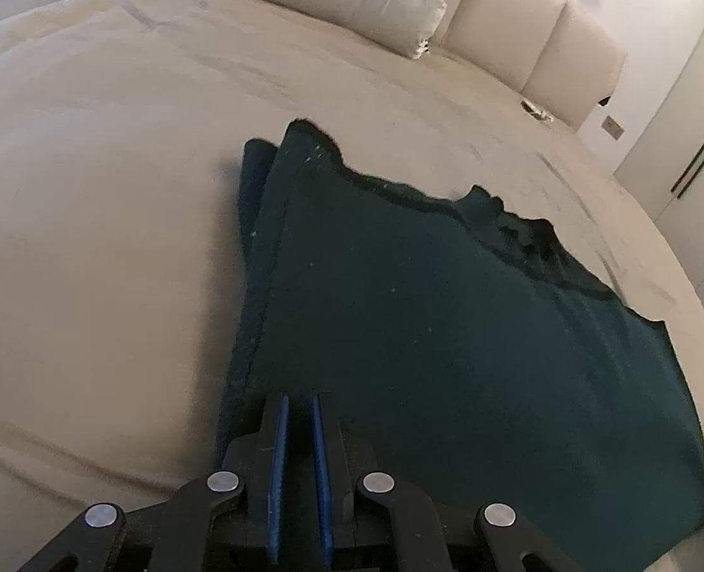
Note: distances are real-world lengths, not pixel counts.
The straight-line distance between the point at (55,196) and the point at (132,464) is 13 cm.
The point at (119,245) has a depth from the camera of 14 cm.
Of the point at (18,203) and the point at (132,464), the one sitting further away is the point at (18,203).
Looking through the camera, the point at (55,196) is about 14 cm away.
From the lens, the point at (157,402) is about 11 cm away.
The camera depth at the point at (174,390) is 11 cm.
